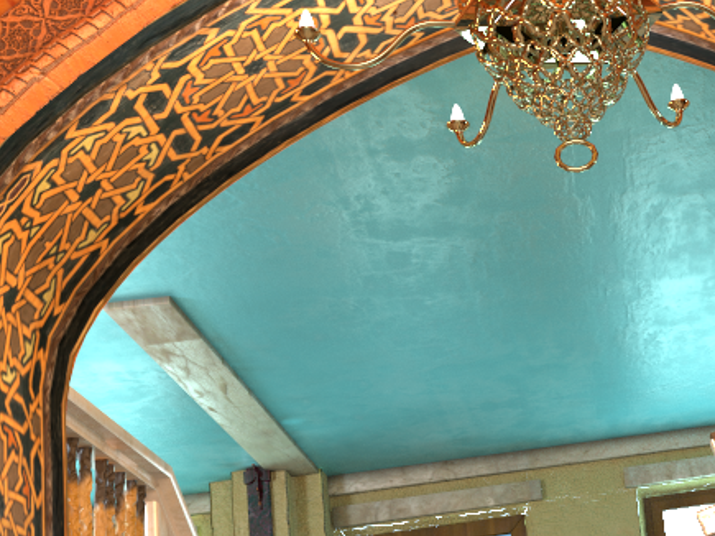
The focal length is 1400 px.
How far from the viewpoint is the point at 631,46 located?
3554 mm

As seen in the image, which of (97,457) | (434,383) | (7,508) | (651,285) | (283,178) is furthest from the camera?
(434,383)

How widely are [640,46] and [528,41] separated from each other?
0.96 ft

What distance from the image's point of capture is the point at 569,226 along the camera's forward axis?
313 inches

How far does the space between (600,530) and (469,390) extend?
2.18 m

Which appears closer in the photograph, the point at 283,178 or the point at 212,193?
the point at 212,193

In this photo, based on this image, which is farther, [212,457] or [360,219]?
[212,457]

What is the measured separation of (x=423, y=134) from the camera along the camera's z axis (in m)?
6.95

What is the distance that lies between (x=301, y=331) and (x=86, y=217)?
3.80m

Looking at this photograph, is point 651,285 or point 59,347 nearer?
point 59,347

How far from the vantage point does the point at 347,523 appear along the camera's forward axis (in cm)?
1214

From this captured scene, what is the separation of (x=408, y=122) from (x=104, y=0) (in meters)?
2.12

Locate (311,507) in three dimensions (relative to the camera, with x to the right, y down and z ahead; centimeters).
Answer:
(-35, 193, 1196)

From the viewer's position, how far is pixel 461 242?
8089 mm

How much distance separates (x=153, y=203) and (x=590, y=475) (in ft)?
23.1

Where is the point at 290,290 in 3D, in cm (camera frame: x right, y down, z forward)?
(-36, 13, 860)

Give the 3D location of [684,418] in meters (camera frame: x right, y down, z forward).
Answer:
(2.62, 1.22, 11.61)

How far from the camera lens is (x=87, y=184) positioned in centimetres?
537

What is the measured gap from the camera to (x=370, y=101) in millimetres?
6662

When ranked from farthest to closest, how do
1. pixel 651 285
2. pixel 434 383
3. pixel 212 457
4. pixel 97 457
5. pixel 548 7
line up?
pixel 212 457
pixel 434 383
pixel 651 285
pixel 97 457
pixel 548 7

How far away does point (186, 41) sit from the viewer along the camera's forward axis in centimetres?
517

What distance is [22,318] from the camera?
5.39 m

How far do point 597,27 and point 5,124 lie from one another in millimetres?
1949
